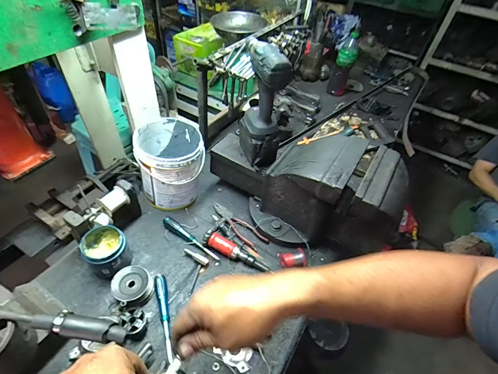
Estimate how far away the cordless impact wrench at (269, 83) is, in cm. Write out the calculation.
Opposite edges: (271, 43), (259, 167)
True size across the line of sight ≈ 30.4 cm
Size in pixels = sqrt((271 - 259)^2 + (167 - 43)^2) = 125 px
Focal length ≈ 280 px
Depth = focal length * true size / size in pixels = 280 * 30.4 / 125 = 68.1 cm
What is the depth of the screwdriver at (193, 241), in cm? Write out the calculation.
Opposite edges: (163, 218), (218, 261)
True size across the line of sight ≈ 18.7 cm
Size in pixels = sqrt((218 - 163)^2 + (261 - 218)^2) = 70 px
Depth = focal length * true size / size in pixels = 280 * 18.7 / 70 = 74.8 cm
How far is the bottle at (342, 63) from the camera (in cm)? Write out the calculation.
Opposite edges: (356, 31), (332, 94)
True size across the line of sight ≈ 29.2 cm
Size in pixels = sqrt((356 - 332)^2 + (94 - 31)^2) = 67 px
Depth = focal length * true size / size in pixels = 280 * 29.2 / 67 = 122.0 cm
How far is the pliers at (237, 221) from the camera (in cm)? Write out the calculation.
Opposite edges: (216, 202), (266, 243)
True size across the line of sight ≈ 18.8 cm
Size in pixels = sqrt((266 - 216)^2 + (243 - 202)^2) = 65 px
Depth = focal length * true size / size in pixels = 280 * 18.8 / 65 = 81.0 cm
